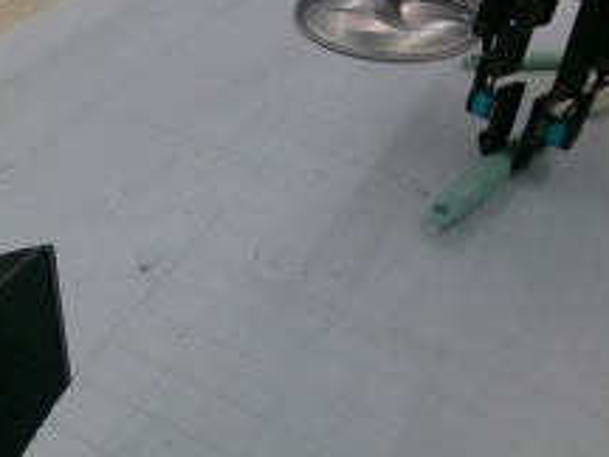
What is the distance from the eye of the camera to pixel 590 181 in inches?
12.93

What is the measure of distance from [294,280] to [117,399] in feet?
0.298

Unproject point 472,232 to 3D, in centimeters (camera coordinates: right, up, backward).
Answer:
(8.2, -0.2, -30.0)

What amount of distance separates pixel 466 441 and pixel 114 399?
0.435 ft

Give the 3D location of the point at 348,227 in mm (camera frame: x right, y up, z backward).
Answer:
(21, 1, -302)

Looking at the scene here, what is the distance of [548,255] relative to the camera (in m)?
0.289

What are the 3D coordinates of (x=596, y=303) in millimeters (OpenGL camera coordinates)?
(128, -33, -269)

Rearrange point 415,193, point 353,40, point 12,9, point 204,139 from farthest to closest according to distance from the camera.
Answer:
point 12,9
point 353,40
point 204,139
point 415,193

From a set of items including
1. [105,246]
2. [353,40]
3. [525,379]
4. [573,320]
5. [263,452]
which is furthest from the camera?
[353,40]

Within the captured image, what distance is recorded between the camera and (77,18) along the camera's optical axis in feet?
1.534

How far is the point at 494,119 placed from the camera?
0.328m

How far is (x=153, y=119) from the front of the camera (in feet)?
1.209

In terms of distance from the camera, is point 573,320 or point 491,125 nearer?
point 573,320

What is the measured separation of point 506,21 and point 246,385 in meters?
0.220

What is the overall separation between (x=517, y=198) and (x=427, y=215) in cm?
5.1

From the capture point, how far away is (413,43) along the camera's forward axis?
43.3 centimetres

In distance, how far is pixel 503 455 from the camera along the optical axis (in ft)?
0.711

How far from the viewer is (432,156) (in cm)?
34.4

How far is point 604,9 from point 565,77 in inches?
1.35

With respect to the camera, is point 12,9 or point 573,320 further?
point 12,9

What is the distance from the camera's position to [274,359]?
0.808ft

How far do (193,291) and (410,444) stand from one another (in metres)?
0.113

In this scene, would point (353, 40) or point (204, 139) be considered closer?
point (204, 139)
